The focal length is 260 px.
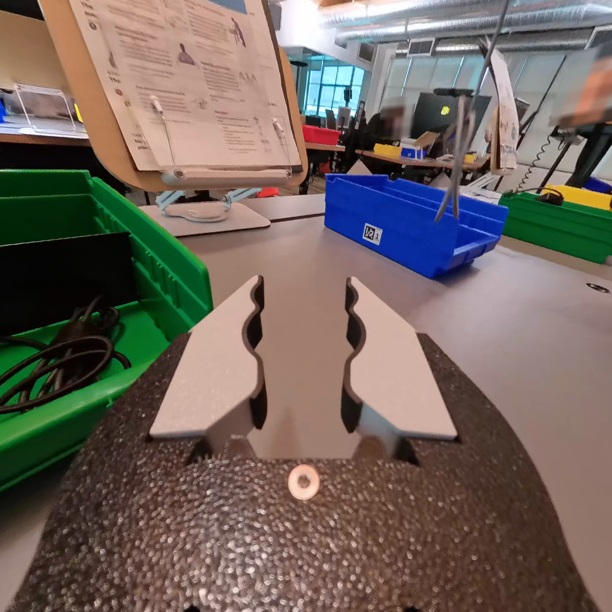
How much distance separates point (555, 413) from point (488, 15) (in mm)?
7086

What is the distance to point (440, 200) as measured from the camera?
0.549 m

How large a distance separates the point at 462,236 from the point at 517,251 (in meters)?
0.214

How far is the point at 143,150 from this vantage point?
1.028 feet

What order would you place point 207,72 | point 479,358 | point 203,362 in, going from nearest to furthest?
point 203,362, point 479,358, point 207,72

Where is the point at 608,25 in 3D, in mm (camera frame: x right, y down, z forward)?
(4733, -4385, 4011)

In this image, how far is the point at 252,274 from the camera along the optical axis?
1.177 feet

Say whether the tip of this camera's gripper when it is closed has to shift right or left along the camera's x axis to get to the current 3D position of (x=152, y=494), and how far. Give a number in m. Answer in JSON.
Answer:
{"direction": "left", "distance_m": 0.029}

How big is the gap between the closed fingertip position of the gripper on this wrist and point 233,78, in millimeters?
422

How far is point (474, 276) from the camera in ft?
1.488

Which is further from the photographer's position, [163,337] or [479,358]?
[479,358]

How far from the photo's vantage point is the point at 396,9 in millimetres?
4800

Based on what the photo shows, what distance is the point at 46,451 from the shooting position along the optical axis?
12.6 cm

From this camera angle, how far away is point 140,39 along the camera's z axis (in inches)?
12.17

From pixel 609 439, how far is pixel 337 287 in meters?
0.291

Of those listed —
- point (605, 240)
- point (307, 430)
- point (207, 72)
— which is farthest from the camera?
point (605, 240)

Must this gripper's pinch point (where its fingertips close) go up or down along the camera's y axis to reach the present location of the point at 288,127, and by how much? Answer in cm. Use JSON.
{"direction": "up", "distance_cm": 31.0}

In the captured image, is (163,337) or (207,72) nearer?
(163,337)

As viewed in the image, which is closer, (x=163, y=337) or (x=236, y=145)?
(x=163, y=337)

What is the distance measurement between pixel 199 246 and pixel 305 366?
28.4 cm

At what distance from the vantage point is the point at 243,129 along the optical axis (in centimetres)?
40.4

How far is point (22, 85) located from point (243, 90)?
52.21 inches

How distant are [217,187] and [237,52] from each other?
212 mm

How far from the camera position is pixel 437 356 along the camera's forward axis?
0.084 m

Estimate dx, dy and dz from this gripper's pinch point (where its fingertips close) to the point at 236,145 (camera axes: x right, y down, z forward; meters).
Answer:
(-0.106, -0.231, 0.241)

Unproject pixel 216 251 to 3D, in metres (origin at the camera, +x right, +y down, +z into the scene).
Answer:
(-0.140, -0.084, 0.401)

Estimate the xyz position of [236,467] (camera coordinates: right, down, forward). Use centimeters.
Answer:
(-1.4, 3.3, 5.2)
